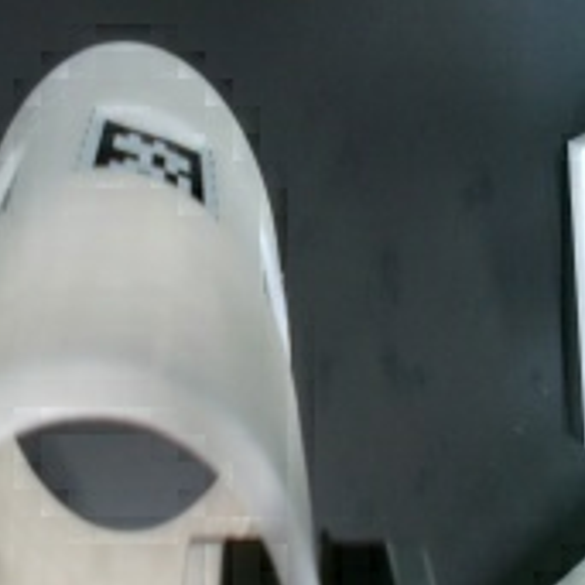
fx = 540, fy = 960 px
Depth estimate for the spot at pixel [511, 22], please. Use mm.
233 millimeters

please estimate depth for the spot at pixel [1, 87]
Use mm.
210 millimeters

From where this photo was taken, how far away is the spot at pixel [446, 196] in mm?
240 millimeters

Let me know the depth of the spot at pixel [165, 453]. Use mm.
241 millimeters

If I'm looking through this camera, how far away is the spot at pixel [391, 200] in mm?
237 millimeters

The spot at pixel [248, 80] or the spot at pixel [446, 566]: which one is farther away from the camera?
The spot at pixel [446, 566]

